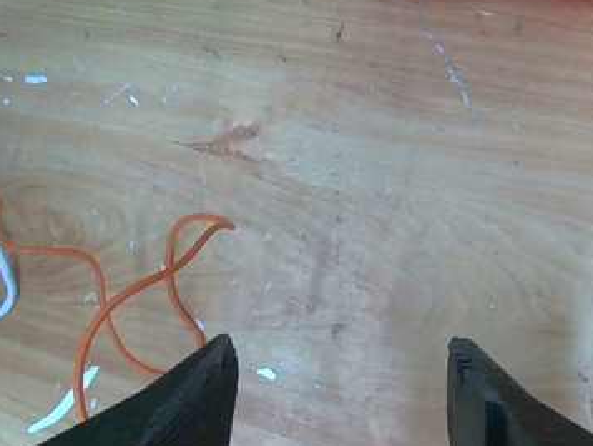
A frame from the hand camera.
Q1. i need the depth for the surface at [243, 293]
No need to be exact. Tell me briefly.
A1. The surface at [243, 293] sits about 22 centimeters away.

Q2. What distance separates the surface at [284, 34] from the camera? No need to be exact. Tell me briefly.
A2. It's 22 centimeters away.

Q3. Estimate how far the surface at [132, 361] lies from the surface at [530, 257] in the physical scene. No need to be exact. Tell me briefly.
A3. Estimated: 13 centimeters.

Q4. Which would the camera see as farther away: the surface at [530, 257] or the surface at [110, 238]? Tell me briefly.
A4. Looks like the surface at [110, 238].

Q5. Camera distance of the surface at [17, 74]? No need to be exact. Tell me briefly.
A5. 25 centimeters from the camera.

